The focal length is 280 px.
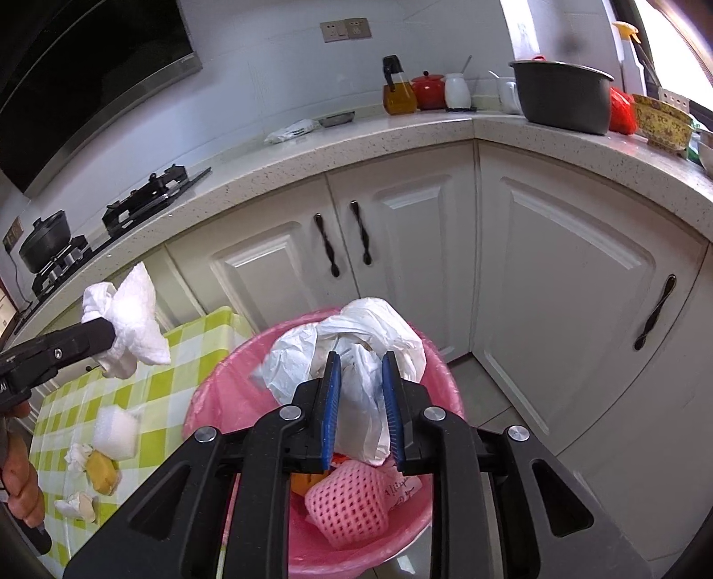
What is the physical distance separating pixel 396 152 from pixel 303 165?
15.9cm

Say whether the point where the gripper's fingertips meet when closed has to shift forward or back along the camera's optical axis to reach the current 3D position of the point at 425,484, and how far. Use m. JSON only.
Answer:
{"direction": "forward", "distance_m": 0.079}

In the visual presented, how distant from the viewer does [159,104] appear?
0.574 metres

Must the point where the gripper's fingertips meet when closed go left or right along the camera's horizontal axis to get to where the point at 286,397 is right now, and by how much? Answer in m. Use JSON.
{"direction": "left", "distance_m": 0.032}

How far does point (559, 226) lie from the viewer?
336 millimetres

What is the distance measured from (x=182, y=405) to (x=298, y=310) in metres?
0.292

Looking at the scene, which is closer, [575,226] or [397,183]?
[575,226]

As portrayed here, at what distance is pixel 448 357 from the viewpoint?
32.08 inches

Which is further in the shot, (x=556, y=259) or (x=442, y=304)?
(x=442, y=304)

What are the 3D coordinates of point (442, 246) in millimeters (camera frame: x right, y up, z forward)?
(178, 103, 557)

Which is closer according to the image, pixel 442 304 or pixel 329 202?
pixel 329 202

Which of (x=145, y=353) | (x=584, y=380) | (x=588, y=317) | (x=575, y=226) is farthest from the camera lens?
(x=584, y=380)

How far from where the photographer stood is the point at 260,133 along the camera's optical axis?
2.544ft

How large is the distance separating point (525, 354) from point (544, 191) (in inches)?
15.01

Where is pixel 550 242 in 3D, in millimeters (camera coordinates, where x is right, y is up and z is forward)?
(318, 88, 368)

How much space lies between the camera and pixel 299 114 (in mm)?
780

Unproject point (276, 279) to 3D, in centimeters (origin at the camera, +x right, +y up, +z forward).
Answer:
(-14.8, 2.8, 48.1)

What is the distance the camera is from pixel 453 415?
76 millimetres

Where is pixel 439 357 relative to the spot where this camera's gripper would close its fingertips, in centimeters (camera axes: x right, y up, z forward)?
(6.2, -1.2, 7.3)

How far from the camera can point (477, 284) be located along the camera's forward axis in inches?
25.76

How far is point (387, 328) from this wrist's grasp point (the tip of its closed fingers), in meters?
0.026

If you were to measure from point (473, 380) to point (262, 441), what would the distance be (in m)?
0.919

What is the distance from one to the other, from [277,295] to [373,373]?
0.419m

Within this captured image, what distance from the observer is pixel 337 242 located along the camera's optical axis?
0.478 metres

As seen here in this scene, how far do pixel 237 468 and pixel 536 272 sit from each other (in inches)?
20.70

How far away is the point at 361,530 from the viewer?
200 millimetres

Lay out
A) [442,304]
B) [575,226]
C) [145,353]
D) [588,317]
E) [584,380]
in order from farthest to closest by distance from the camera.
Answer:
[442,304], [584,380], [588,317], [575,226], [145,353]
